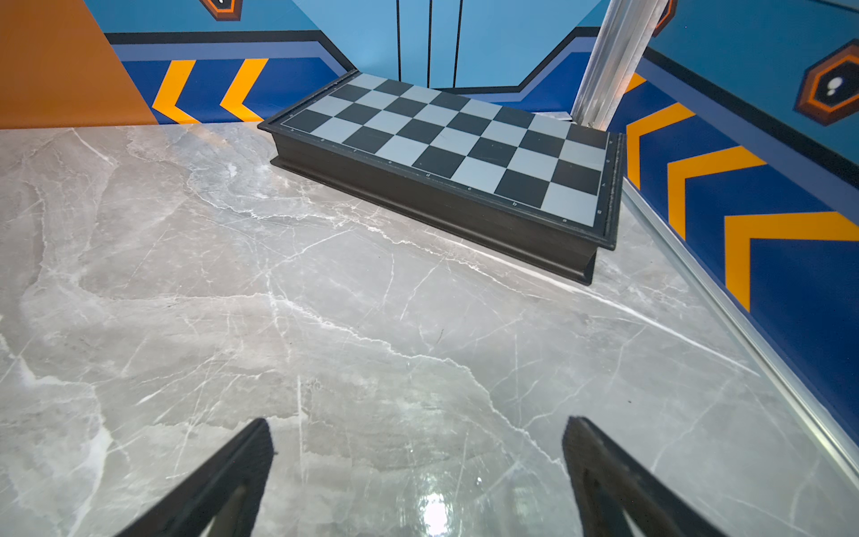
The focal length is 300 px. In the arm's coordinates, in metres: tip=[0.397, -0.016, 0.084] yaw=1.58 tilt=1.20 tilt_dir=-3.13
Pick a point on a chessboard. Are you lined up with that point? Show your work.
Chessboard: pixel (441, 139)
Going straight down, the gripper lands at: (419, 478)
Offset right in the image: about 0.017 m
Offset up in the image: about 0.238 m
Image right, in the arm's axes = (cos(yaw), sin(yaw)) = (cos(1.58), sin(1.58)) = (-0.009, 1.000)
Image up, in the arm's axes = (-sin(yaw), cos(yaw)) = (-1.000, -0.009)
Move = offset right * image right + offset up * image up = 0.017 * (-0.009, 1.000) + 0.238 * (-1.000, -0.009) = (-0.238, 0.015) m
Target = tip + move = (0.397, -0.016) + (-0.238, 0.015) = (0.159, -0.001) m
Distance to move = sqrt((-0.238)^2 + 0.015^2) = 0.238 m
Lined up (within 0.02 m)? 0.238 >= 0.02, so no
